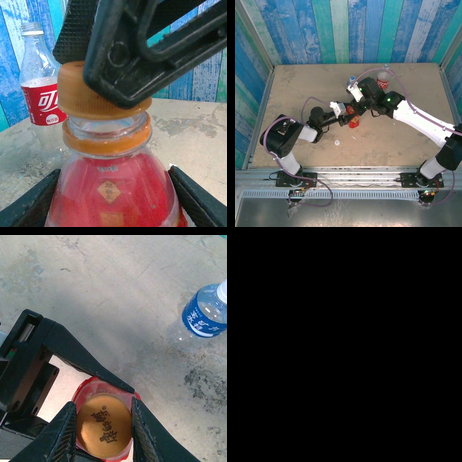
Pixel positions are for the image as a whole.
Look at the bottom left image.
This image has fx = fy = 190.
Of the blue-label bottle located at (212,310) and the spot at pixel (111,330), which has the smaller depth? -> Closer: the blue-label bottle located at (212,310)
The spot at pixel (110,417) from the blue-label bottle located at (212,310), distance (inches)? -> Just about 8.1 inches.
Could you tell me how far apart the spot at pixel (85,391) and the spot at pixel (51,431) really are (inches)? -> That's roughly 3.2 inches.
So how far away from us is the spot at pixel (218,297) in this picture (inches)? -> The camera is 8.9 inches from the spot at pixel (218,297).
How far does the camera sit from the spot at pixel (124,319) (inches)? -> It's roughly 14.2 inches from the lens.
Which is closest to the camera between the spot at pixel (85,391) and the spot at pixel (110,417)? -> That's the spot at pixel (110,417).
